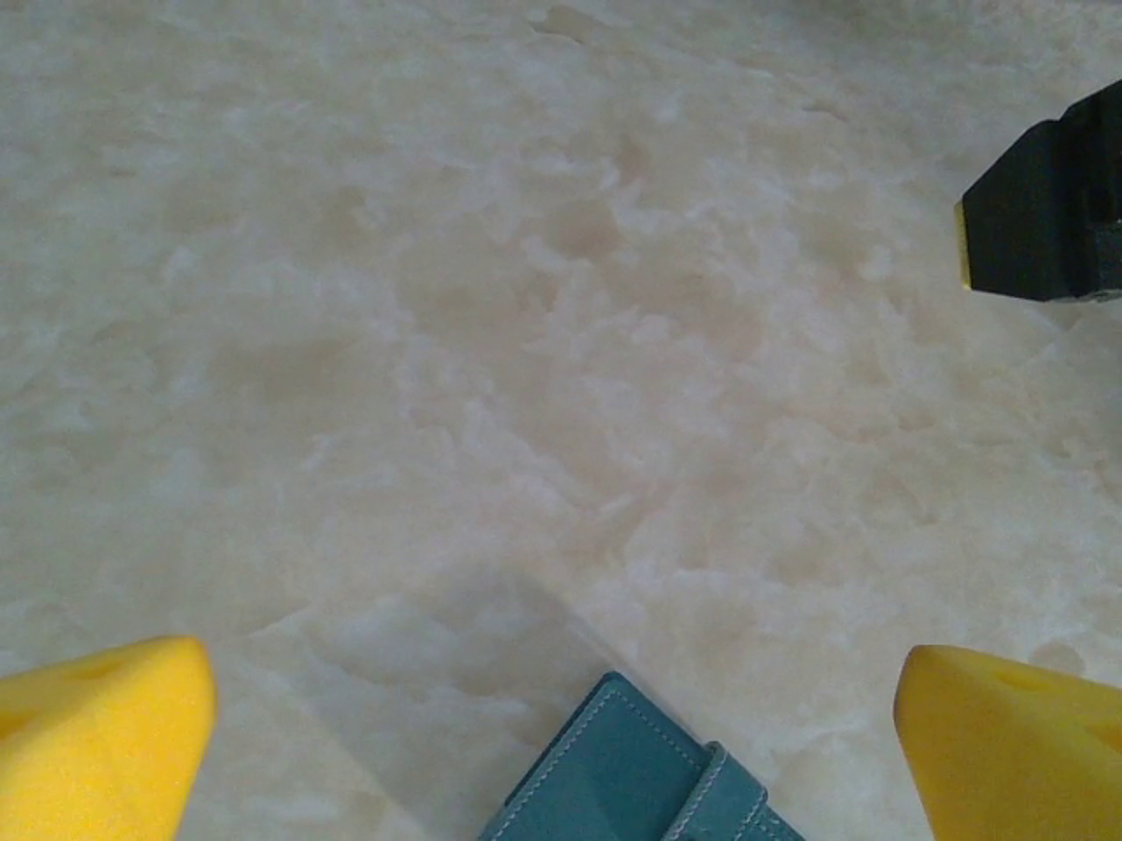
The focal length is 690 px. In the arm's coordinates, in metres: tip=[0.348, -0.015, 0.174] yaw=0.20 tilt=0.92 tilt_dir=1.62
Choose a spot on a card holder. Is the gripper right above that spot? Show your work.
Card holder: at (621, 775)
Where the gripper would land: (465, 726)
Gap right in the picture ≈ 0.050 m
Gap up in the picture ≈ -0.014 m
Picture right, in the arm's axes = (cos(yaw), sin(yaw)) = (cos(0.20), sin(0.20)) = (0.980, 0.199)
Picture up, in the arm's axes = (-sin(yaw), cos(yaw)) = (-0.199, 0.980)
Move = gap right × picture right + gap up × picture up = 0.050 × (0.980, 0.199) + (-0.014) × (-0.199, 0.980) = (0.052, -0.004) m
Goal = tip + move = (0.348, -0.015) + (0.052, -0.004) = (0.400, -0.019) m
Length of the move = √(0.052² + (-0.004)²) = 0.052 m
Lined up (within 0.02 m)? 0.052 ≥ 0.02, so no
